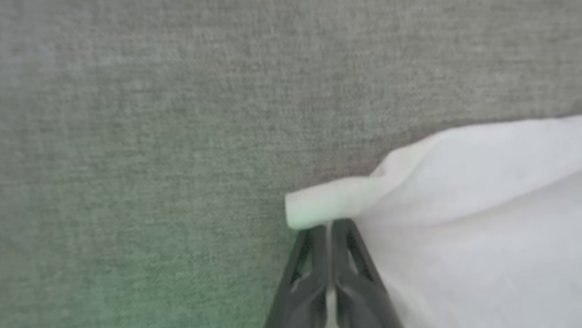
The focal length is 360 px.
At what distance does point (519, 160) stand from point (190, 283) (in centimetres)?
9.5

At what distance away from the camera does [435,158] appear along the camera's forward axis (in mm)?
92

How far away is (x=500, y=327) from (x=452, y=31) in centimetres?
8.4

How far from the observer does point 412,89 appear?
95 millimetres

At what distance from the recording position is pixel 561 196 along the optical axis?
3.75 inches

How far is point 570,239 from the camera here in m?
0.095

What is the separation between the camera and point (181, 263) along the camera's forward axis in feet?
0.321

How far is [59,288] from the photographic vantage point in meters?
0.099

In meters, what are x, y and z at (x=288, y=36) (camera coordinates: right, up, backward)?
(-0.001, 0.033, -0.096)

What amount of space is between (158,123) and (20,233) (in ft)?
0.148

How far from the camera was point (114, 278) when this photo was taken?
0.098 metres

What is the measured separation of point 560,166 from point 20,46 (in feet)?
0.486

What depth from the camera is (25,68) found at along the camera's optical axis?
98 millimetres

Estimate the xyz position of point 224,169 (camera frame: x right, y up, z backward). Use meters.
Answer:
(-0.017, -0.002, -0.097)

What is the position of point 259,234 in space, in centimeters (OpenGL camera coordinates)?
(-0.8, -1.9, -9.7)

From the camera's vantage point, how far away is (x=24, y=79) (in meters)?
0.098

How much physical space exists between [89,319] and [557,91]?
14.1cm
